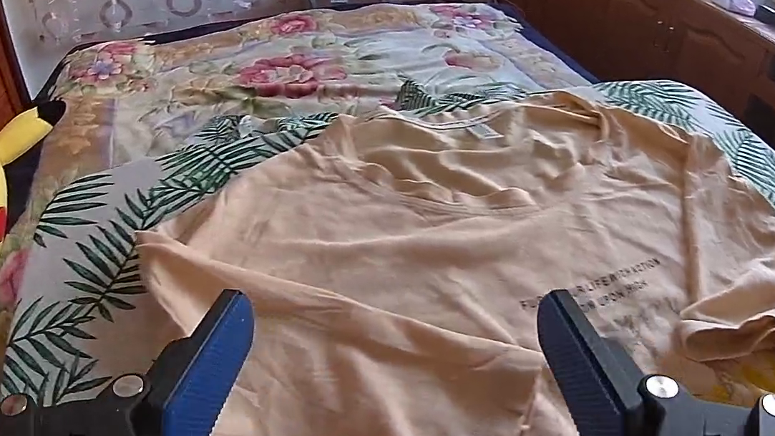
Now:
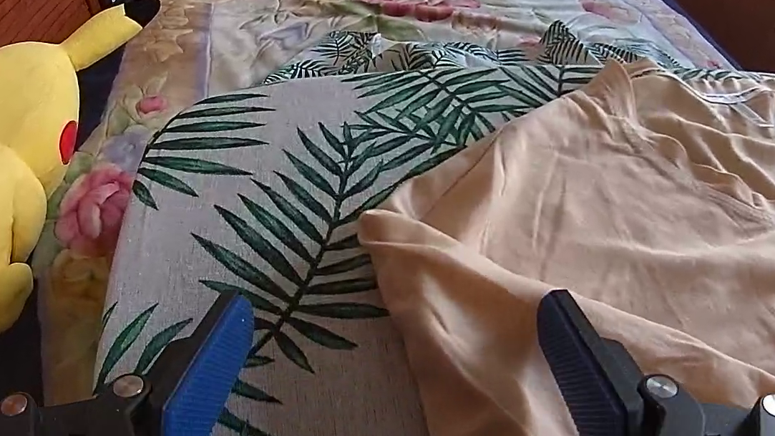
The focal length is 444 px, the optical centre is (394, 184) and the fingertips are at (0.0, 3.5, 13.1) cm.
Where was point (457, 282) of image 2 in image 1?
[174, 263]
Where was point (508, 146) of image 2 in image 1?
[231, 189]
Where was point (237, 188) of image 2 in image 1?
[88, 231]
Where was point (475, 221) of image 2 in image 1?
[199, 235]
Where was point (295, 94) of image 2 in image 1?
[127, 172]
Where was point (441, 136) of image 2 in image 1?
[206, 188]
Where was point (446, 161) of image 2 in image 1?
[199, 203]
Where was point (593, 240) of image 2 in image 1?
[284, 240]
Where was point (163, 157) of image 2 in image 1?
[50, 218]
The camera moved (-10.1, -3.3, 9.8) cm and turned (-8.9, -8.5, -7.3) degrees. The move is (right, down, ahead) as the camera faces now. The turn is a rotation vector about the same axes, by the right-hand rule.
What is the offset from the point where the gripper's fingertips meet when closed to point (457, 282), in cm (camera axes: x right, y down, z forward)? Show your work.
In image 1: (174, 263)
Lens distortion: too large to triangulate
Estimated depth ≈ 12.2 cm
Right of the camera = (x − centre x) × depth / focal length = (457 − 394) × 12.2 / 444 = 1.7 cm
Down from the camera = (y − centre y) × depth / focal length = (282 − 184) × 12.2 / 444 = 2.7 cm
Offset = (right, down, depth) − fingertips = (1.7, 2.7, 12.2) − (0.0, 3.5, 13.1) = (1.7, -0.8, -0.9) cm
If I closed now, would that point be between the fingertips? yes
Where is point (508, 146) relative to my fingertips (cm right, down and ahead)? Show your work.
In image 1: (231, 189)
Lens distortion: small
Corrected for the turn = (231, 189) rotated by (8.9, 8.5, 7.3) degrees = (306, 105)
Parallax in x = 306 − 508 = -202 px
Pixels from centre = 306 − 394 = -88 px
Depth = (focal length × move right − pixels from centre × move ahead) / parallax = (444 × (-10.1) − (-88) × 9.8) / (-202) = (-4484.4 − (-862.4)) / (-202) = -3622 / (-202) = 17.9 cm
Right of the camera = (x − centre x) × depth / focal length = (508 − 394) × 17.9 / 444 = 4.6 cm
Down from the camera = (y − centre y) × depth / focal length = (146 − 184) × 17.9 / 444 = -1.5 cm
Offset = (right, down, depth) − fingertips = (4.6, -1.5, 17.9) − (0.0, 3.5, 13.1) = (4.6, -5.0, 4.8) cm
If I closed now, would that point be between the fingertips? no
